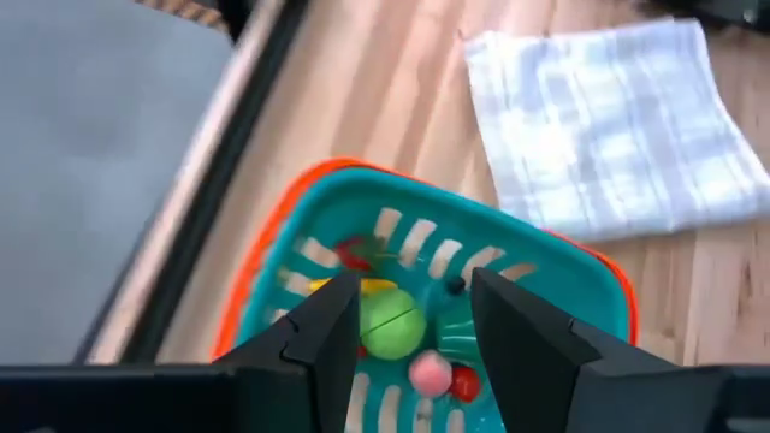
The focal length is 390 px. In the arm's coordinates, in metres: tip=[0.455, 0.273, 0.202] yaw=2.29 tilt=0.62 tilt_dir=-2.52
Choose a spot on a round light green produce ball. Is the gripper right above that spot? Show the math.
Round light green produce ball: at (394, 324)
Where the gripper would land: (386, 311)
Offset right in the picture ≈ 0.006 m
Offset up in the picture ≈ -0.008 m
Picture right, in the arm's axes = (cos(yaw), sin(yaw)) = (cos(2.29), sin(2.29)) = (-0.659, 0.752)
Picture up, in the arm's axes = (-sin(yaw), cos(yaw)) = (-0.752, -0.659)
Move = offset right * picture right + offset up * picture up = 0.006 * (-0.659, 0.752) + (-0.008) * (-0.752, -0.659) = (0.002, 0.010) m
New position = tip + move = (0.455, 0.273) + (0.002, 0.010) = (0.457, 0.283) m
Length of the move = sqrt(0.002^2 + 0.010^2) = 0.010 m
Lined up (within 0.02 m)? 0.010 < 0.02, so yes
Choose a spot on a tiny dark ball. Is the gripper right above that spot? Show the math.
Tiny dark ball: at (455, 283)
Where the gripper would land: (386, 311)
Offset right in the picture ≈ 0.058 m
Offset up in the picture ≈ 0.024 m
Picture right, in the arm's axes = (cos(yaw), sin(yaw)) = (cos(2.29), sin(2.29)) = (-0.659, 0.752)
Picture up, in the arm's axes = (-sin(yaw), cos(yaw)) = (-0.752, -0.659)
Move = offset right * picture right + offset up * picture up = 0.058 * (-0.659, 0.752) + 0.024 * (-0.752, -0.659) = (-0.056, 0.028) m
New position = tip + move = (0.455, 0.273) + (-0.056, 0.028) = (0.399, 0.301) m
Length of the move = sqrt((-0.056)^2 + 0.028^2) = 0.063 m
Lined up (within 0.02 m)? 0.063 >= 0.02, so no
